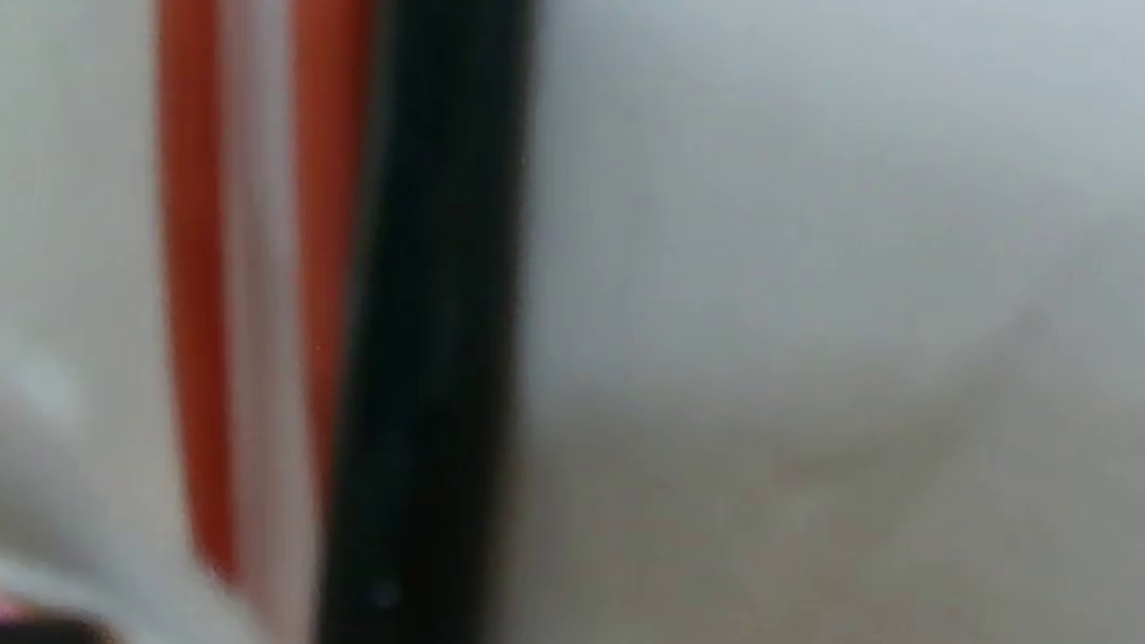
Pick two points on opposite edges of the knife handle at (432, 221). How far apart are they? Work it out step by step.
Real span ≈ 1.2 cm
Edges: (361, 215), (517, 230)
Span in the image = sqrt((517 - 361)^2 + (230 - 215)^2) = 157 px
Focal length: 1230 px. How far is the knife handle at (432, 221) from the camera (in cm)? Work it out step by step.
Distance from the camera = focal length * real span / span in the image = 1230 * 1.2 / 157 = 9.4 cm
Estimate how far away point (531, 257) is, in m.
0.091
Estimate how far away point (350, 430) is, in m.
0.094
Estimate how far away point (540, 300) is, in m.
0.090
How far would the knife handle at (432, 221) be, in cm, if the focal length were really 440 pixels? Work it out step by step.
Distance from the camera = focal length * real span / span in the image = 440 * 1.2 / 157 = 3.4 cm
